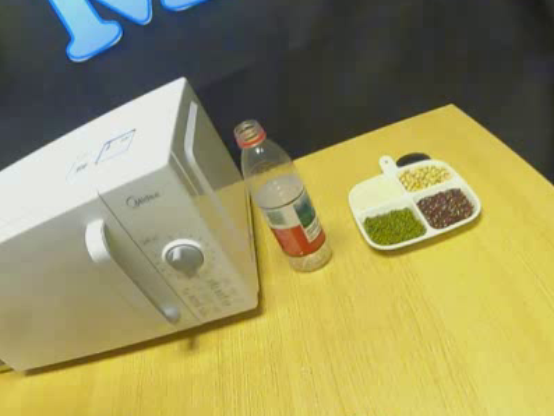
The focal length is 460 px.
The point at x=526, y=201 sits 0.50 metres from the camera.
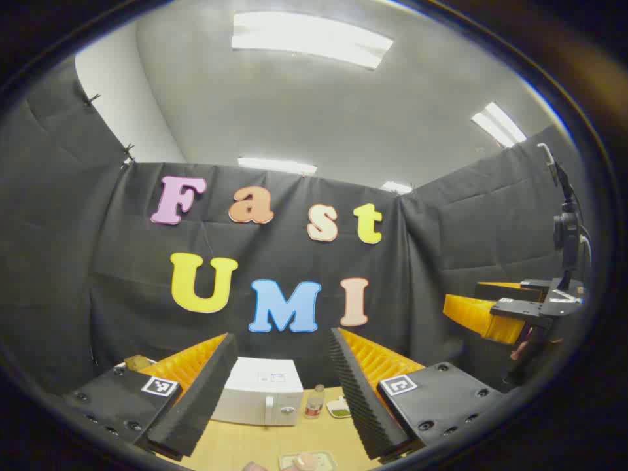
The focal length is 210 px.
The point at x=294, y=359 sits 0.94 metres from the camera.
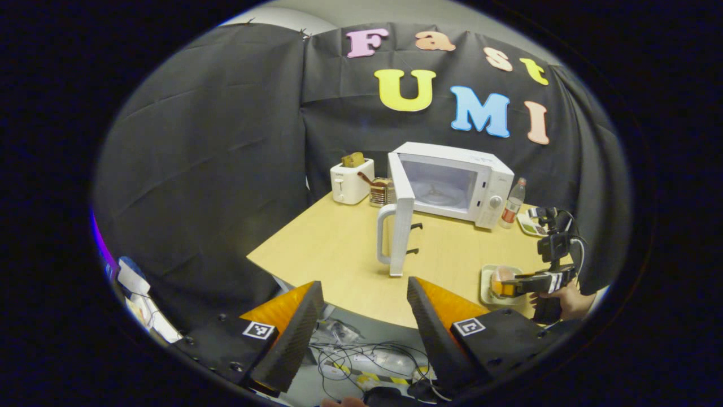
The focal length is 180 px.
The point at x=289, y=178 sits 1.05 metres from the camera.
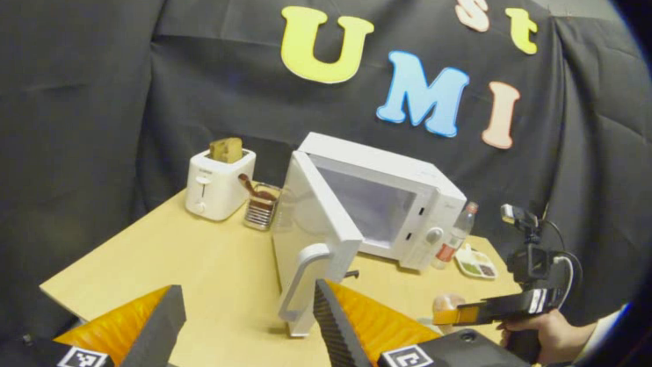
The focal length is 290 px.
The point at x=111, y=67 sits 0.65 metres from the camera.
